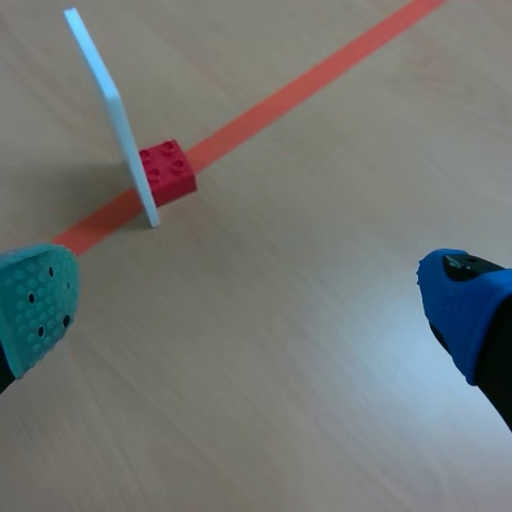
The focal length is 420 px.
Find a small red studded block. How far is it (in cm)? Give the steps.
Pixel: (169, 171)
Endpoints: (159, 144), (178, 198)
Size in the image = √((178 - 159)² + (198 - 144)²) = 57 px
Real size ≈ 3.7 cm
Depth = focal length · real size / size in the image = 420 · 3.7 / 57 = 27.3 cm
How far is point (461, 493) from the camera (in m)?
0.225
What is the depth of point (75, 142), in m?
0.302
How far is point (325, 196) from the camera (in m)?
0.293
